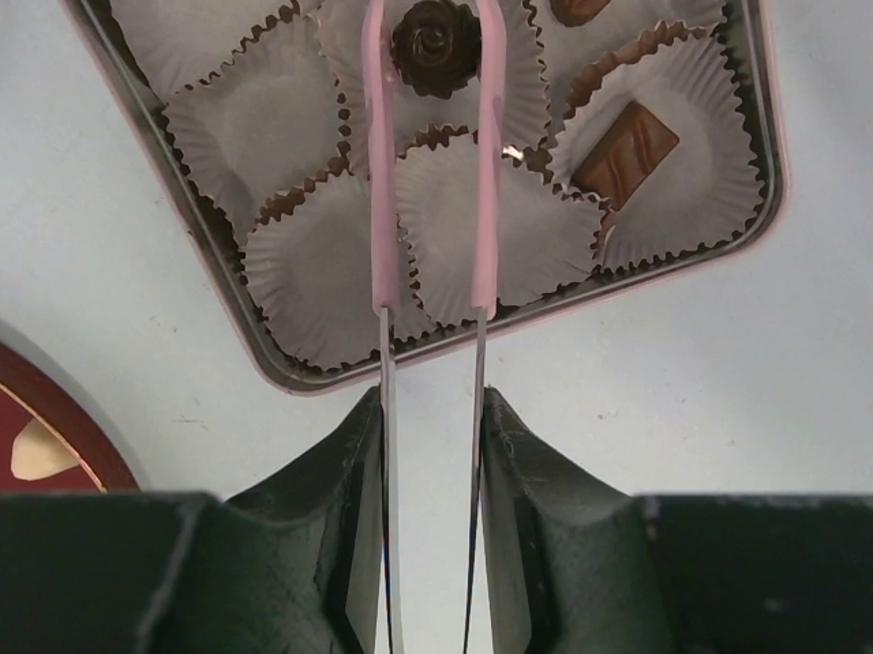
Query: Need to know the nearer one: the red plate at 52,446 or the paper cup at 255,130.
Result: For the red plate at 52,446 versus the paper cup at 255,130, closer to the camera is the paper cup.
